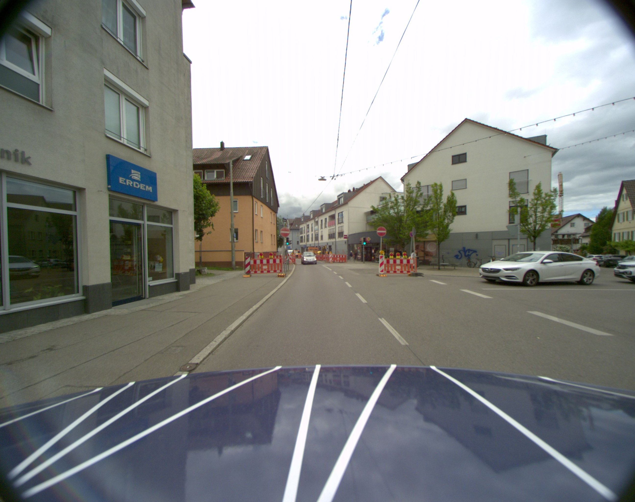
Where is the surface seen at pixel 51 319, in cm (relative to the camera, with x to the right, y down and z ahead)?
(-561, 137, 467)

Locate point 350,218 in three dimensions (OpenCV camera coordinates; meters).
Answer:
(5.73, -6.46, 40.76)

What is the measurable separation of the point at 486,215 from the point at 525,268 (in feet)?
54.8

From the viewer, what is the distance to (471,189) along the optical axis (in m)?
23.2

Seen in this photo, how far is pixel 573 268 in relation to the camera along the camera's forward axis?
9.22m

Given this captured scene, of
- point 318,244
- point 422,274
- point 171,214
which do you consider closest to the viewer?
point 171,214

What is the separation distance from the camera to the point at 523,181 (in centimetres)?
2092

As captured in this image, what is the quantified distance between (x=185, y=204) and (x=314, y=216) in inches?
2099

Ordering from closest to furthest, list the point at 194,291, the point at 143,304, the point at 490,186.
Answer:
the point at 143,304 < the point at 194,291 < the point at 490,186

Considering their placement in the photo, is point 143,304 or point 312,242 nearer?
point 143,304

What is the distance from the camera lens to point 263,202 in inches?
938

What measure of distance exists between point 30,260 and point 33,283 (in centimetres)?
291

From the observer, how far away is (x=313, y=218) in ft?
199

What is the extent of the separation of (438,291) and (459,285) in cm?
233

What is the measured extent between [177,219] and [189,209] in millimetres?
2363

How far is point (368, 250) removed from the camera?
43.5 m

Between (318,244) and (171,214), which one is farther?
(318,244)

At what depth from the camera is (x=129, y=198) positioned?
20.3ft

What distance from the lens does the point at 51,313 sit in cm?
472

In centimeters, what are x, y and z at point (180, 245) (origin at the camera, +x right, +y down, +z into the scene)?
(-508, -27, 819)

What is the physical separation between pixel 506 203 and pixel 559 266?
51.9 ft

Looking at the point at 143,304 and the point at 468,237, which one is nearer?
the point at 143,304

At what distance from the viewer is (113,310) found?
236 inches
